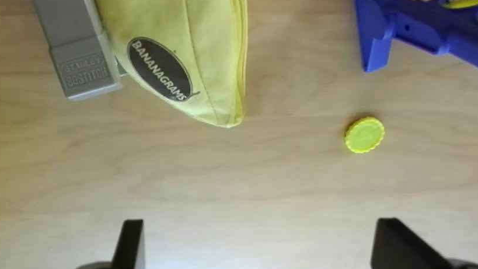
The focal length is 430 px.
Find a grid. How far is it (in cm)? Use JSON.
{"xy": [465, 35], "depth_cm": 21.5}
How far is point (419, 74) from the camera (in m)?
0.337
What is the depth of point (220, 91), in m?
0.276
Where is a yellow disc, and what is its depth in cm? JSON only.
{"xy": [364, 135], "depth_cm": 35.6}
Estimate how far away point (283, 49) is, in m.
0.310
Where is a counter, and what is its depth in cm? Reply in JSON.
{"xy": [243, 185], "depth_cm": 37.4}
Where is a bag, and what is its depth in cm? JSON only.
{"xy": [178, 27], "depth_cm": 24.5}
